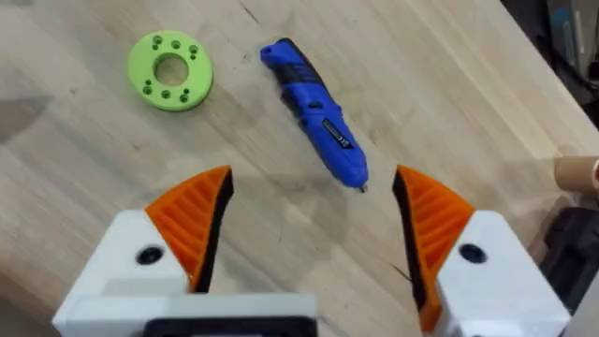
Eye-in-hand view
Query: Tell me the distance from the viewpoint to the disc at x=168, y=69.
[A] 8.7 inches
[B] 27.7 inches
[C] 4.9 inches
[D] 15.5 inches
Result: [D]
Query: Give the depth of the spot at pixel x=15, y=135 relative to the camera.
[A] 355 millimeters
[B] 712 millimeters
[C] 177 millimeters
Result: [A]
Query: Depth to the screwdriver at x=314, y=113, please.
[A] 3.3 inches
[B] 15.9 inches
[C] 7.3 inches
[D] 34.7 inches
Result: [B]
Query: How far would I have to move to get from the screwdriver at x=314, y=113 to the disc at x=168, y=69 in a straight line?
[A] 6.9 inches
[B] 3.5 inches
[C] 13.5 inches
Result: [A]
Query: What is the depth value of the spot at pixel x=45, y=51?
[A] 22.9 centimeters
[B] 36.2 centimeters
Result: [B]
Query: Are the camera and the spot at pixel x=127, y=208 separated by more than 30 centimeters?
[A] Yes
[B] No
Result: [A]
